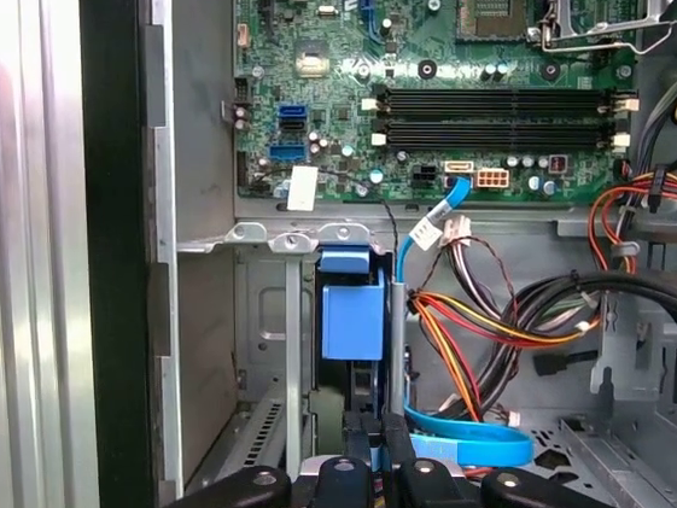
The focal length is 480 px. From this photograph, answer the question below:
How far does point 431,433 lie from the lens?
22.0cm

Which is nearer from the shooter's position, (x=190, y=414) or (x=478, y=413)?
(x=190, y=414)

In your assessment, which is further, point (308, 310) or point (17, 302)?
point (17, 302)

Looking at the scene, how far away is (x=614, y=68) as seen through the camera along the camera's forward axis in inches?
11.17

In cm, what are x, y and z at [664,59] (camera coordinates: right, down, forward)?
(20.3, -12.1, 29.1)

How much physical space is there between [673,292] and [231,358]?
0.25 m

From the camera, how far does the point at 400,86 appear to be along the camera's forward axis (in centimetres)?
29.3

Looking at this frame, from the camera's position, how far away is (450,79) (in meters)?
0.29

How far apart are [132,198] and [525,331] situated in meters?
0.20

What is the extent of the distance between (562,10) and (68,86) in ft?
1.06

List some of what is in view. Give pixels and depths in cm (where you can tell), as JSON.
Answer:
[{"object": "flat light blue data cable", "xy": [471, 443]}, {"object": "grey metal bay rails", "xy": [274, 240], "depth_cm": 16.5}, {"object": "disk", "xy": [354, 319], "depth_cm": 16.7}]

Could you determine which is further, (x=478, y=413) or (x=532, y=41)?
(x=532, y=41)

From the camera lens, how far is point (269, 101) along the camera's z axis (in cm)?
29.9

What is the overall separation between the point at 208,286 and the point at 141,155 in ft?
0.42

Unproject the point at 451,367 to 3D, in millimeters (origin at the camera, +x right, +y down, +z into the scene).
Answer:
(59, 59, 247)

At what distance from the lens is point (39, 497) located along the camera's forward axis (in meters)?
0.36

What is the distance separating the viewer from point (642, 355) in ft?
0.85

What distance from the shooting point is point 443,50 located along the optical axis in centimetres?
29.0
